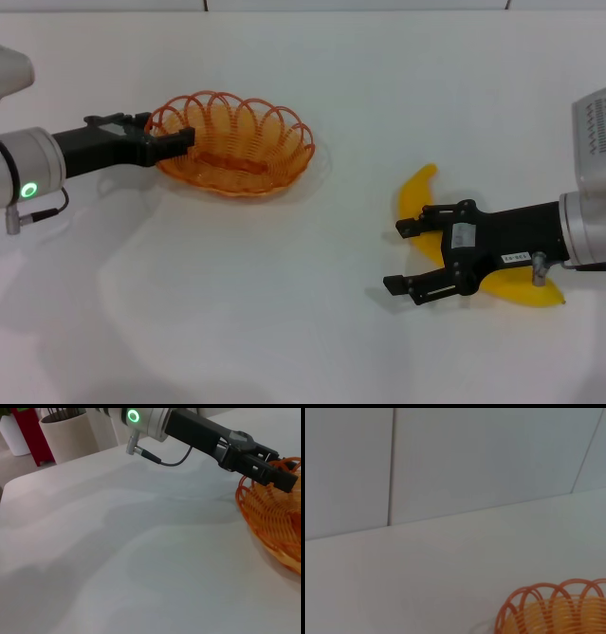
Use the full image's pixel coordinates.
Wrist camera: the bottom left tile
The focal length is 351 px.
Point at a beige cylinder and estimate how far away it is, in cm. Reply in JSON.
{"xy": [64, 434], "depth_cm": 183.7}
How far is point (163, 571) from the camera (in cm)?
36.3
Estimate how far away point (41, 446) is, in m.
2.427
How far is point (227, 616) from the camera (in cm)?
29.7
